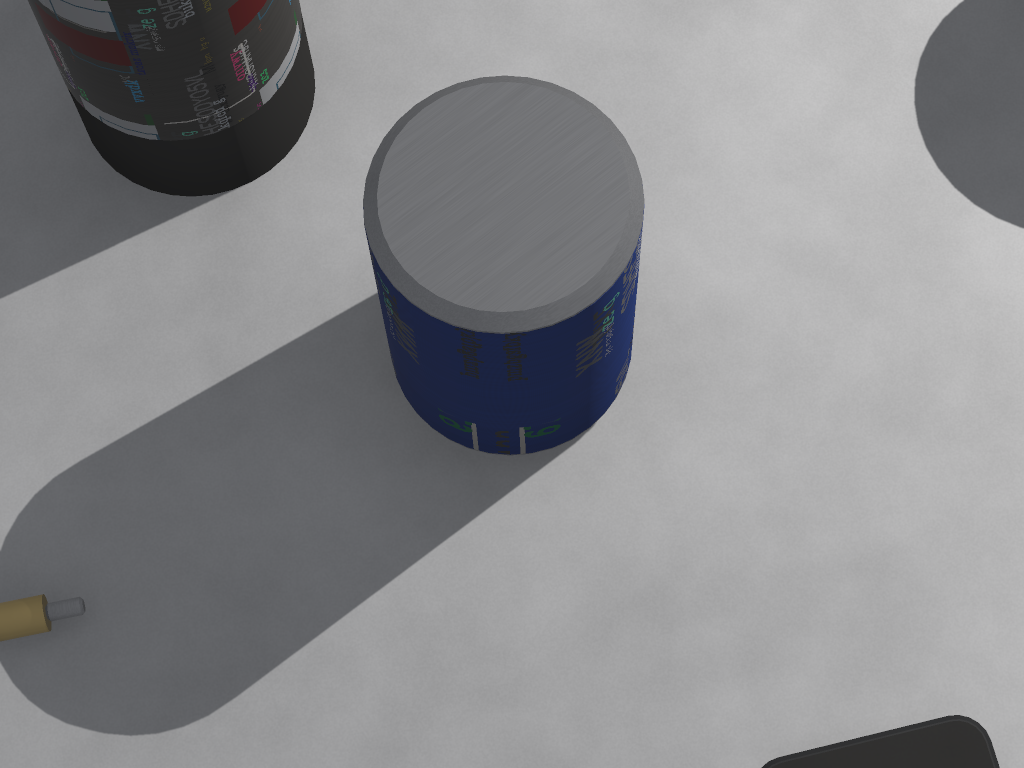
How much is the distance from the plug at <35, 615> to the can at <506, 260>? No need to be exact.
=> 184 mm
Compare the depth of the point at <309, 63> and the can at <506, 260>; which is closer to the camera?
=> the can at <506, 260>
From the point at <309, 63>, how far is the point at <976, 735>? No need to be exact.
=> 289 mm
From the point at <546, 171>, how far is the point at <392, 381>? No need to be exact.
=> 121 mm
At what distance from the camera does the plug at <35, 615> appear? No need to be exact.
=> 639 mm
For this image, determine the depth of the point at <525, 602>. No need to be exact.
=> 649 mm
